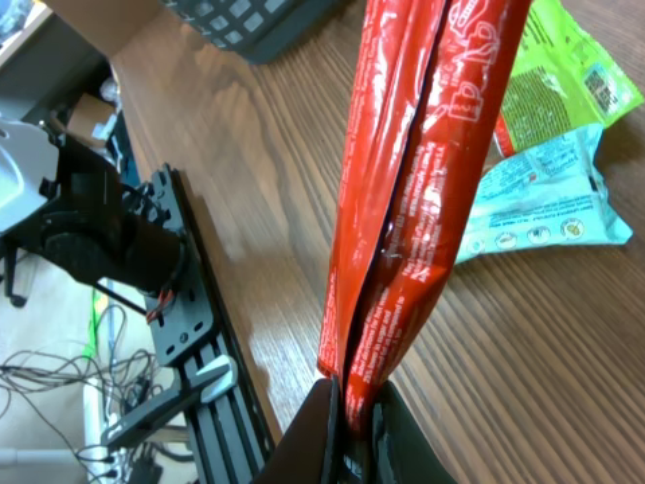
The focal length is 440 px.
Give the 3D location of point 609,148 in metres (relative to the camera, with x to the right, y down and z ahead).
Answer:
(0.193, -0.063, 0.276)

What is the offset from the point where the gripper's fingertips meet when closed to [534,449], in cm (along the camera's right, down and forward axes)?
(11.3, 8.4, 14.3)

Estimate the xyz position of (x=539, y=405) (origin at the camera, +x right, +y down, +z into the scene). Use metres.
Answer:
(0.127, 0.096, 0.245)

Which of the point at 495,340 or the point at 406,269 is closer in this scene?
the point at 406,269

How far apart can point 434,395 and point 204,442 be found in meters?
0.20

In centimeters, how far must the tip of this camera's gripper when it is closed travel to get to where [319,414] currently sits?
2.1

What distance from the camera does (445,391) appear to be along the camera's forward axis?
27.7 centimetres

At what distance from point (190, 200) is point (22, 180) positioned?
22.4cm

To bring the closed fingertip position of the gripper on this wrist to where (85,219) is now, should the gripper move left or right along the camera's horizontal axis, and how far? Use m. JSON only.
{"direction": "left", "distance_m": 0.172}

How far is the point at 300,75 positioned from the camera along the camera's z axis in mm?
488

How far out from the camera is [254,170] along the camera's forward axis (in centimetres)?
46.7

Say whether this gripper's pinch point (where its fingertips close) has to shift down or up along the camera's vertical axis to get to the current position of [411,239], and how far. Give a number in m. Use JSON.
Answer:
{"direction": "up", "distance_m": 0.035}

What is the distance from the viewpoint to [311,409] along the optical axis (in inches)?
3.02

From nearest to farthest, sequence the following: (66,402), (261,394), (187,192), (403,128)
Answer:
(403,128) → (261,394) → (187,192) → (66,402)

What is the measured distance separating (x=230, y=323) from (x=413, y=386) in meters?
0.18

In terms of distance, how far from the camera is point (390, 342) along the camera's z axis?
80 mm

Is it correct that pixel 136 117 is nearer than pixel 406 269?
No

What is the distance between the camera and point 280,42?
512 mm

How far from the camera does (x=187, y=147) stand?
0.56 meters

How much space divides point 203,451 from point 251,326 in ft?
0.35

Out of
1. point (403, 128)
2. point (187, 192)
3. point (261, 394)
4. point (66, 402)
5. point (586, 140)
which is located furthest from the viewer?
point (66, 402)

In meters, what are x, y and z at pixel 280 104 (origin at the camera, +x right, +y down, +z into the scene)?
(-0.045, -0.152, 0.487)

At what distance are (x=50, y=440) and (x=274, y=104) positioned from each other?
1.73 metres

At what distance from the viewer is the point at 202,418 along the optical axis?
1.204ft

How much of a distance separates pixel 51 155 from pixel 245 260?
174mm

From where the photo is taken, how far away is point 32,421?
1.76 meters

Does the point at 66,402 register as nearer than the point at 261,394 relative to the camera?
No
